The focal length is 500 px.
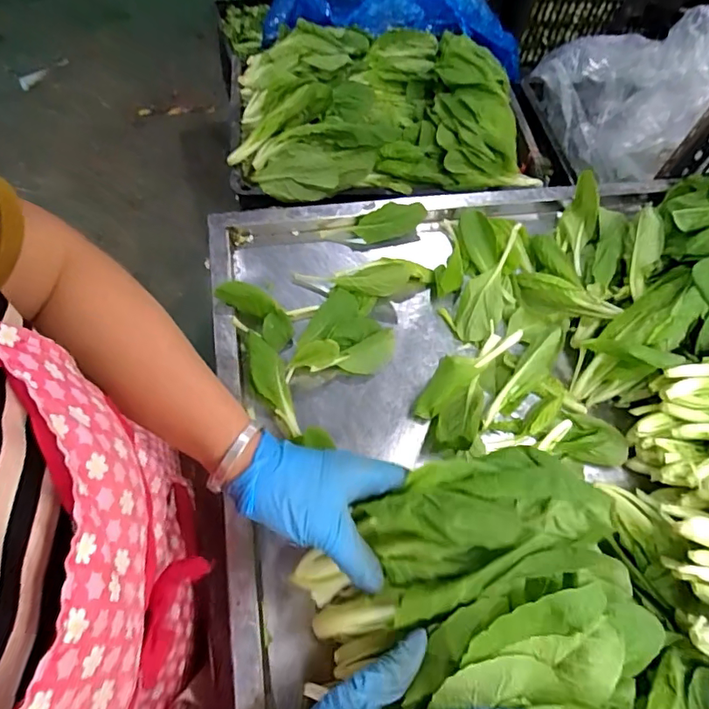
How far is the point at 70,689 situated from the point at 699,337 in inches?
20.00

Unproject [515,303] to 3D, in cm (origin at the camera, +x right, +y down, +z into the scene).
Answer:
(16.7, -5.3, 51.9)

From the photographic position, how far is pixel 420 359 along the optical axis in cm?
49.3

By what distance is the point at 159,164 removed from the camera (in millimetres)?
1800

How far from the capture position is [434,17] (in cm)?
99.0

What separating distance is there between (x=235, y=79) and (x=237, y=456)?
2.435ft

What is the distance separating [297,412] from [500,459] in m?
0.192

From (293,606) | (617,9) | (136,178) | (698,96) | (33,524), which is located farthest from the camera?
(136,178)

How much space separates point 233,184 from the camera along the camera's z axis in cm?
71.7

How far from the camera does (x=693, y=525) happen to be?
1.163 ft

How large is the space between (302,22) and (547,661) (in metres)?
0.941

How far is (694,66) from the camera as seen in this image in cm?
87.6

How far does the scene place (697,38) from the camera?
898 mm

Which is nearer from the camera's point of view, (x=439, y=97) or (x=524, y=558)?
(x=524, y=558)

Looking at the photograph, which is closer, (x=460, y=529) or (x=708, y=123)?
(x=460, y=529)

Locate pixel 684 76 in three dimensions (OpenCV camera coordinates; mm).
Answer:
(575, -487, 863)

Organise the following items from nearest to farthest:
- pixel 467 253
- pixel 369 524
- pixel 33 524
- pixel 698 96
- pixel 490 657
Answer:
pixel 33 524 → pixel 490 657 → pixel 369 524 → pixel 467 253 → pixel 698 96

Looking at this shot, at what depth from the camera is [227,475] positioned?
31.0cm

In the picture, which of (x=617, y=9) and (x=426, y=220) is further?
(x=617, y=9)

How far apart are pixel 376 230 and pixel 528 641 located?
41.2 cm

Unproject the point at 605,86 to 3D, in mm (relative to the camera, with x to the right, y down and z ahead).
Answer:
(486, -522, 957)

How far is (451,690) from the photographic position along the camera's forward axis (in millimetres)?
283

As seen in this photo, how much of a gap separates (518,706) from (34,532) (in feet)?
0.858
